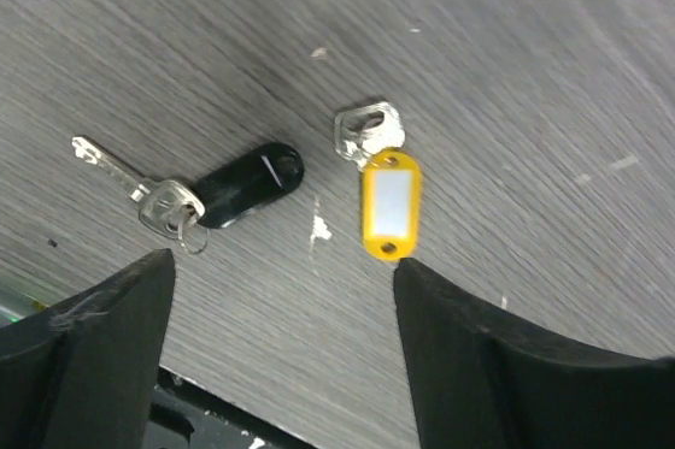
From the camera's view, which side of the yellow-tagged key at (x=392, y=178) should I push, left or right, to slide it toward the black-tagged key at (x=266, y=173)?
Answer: right
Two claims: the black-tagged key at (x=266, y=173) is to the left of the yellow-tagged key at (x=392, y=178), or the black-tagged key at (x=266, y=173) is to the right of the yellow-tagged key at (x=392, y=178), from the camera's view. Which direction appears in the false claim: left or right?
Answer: right
